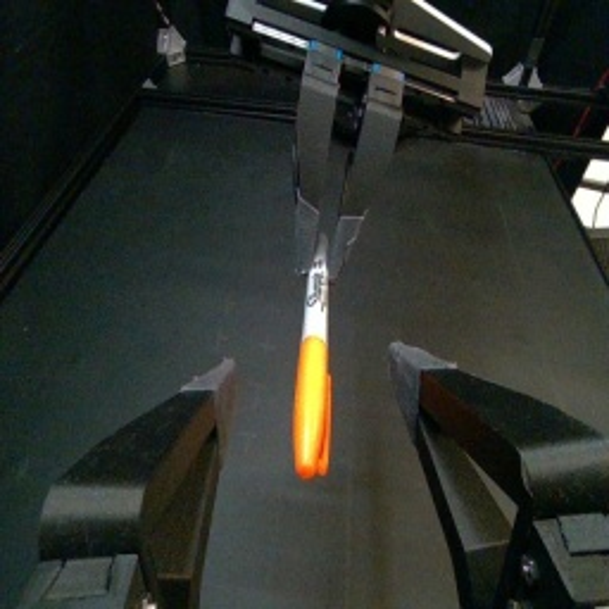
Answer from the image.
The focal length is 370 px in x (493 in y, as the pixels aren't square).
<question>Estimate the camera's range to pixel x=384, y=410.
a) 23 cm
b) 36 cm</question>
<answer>b) 36 cm</answer>
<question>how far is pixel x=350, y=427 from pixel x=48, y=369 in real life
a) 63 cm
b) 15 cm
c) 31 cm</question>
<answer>c) 31 cm</answer>
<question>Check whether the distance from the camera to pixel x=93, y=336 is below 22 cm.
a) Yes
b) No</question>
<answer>b) No</answer>
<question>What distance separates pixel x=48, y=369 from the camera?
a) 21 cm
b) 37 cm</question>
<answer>b) 37 cm</answer>
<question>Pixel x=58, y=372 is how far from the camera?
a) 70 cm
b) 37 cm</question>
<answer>b) 37 cm</answer>
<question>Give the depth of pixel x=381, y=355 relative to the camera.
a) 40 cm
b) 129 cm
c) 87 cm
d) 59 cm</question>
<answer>a) 40 cm</answer>
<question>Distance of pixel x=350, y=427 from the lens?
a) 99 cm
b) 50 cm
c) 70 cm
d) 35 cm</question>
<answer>d) 35 cm</answer>
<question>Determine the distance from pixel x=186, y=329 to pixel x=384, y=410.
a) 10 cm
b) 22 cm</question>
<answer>b) 22 cm</answer>
